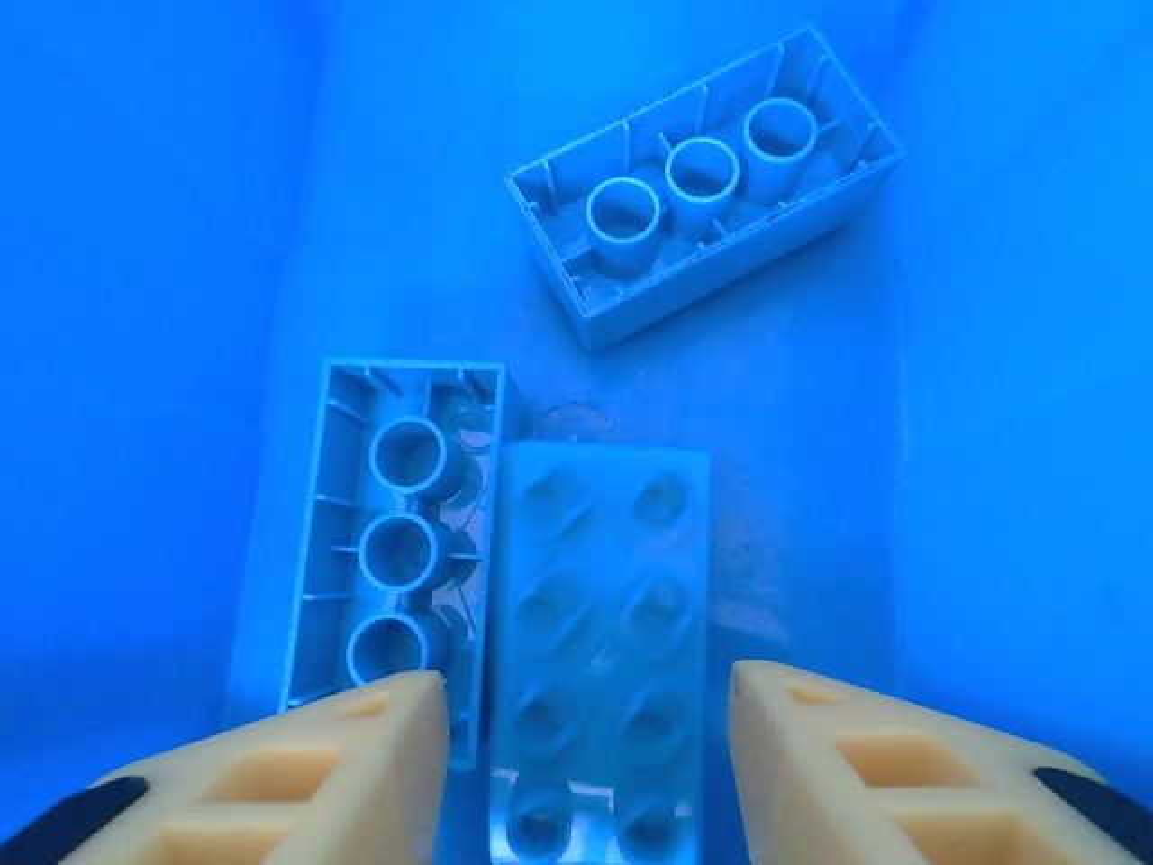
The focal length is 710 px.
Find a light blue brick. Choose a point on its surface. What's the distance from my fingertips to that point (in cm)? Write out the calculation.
Where the fingertips would meet: at (586, 699), depth ≈ 9.3 cm
Light blue brick: at (595, 615), depth ≈ 9.8 cm
Forward = object depth − fingertip depth = 9.8 − 9.3 = 0.5 cm
Right of the fingertips ≈ 0.1 cm
Down from the fingertips ≈ -1.0 cm
Total distance = √(forward² + right² + down²) = √(0.5² + 0.1² + (-1.0)²) = 1.1 cm
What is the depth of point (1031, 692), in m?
0.09
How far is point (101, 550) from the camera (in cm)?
10.4
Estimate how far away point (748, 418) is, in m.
0.14
